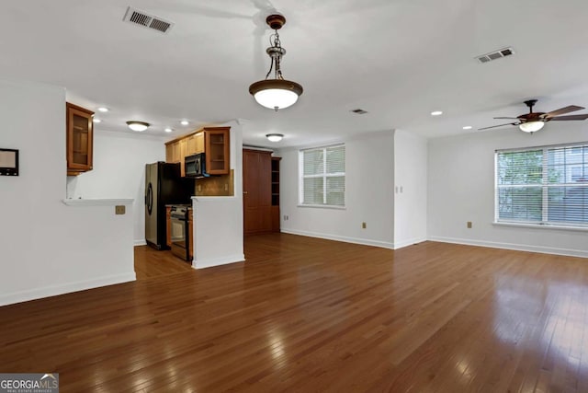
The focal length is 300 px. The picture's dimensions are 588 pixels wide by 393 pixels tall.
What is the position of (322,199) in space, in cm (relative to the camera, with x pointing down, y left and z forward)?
(7, -75, 779)

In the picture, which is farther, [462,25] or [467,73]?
[467,73]

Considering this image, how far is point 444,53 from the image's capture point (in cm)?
264

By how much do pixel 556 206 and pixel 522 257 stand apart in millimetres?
1216

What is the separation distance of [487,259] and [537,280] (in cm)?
119

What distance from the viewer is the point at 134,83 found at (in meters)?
3.34

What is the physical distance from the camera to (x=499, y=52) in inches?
103

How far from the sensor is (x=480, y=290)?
11.7 feet

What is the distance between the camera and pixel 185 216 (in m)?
4.94

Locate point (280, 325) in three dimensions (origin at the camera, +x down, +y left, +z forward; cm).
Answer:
(113, 12, 264)

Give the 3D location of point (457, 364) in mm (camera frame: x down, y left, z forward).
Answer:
(1144, -1109, 2039)

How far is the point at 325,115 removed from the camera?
483 centimetres

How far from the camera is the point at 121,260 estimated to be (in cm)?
388

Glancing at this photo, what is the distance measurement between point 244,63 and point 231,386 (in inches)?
102

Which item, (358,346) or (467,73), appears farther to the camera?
(467,73)

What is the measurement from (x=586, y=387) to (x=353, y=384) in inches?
55.5

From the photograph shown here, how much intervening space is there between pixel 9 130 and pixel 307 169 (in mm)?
6074

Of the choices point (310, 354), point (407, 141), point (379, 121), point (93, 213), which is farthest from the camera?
point (407, 141)

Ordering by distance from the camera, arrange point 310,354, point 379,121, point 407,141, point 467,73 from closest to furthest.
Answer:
point 310,354
point 467,73
point 379,121
point 407,141

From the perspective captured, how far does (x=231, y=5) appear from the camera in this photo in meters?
1.94

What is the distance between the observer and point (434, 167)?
22.9ft

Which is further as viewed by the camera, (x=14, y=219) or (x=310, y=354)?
(x=14, y=219)

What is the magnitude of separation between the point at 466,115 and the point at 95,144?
266 inches
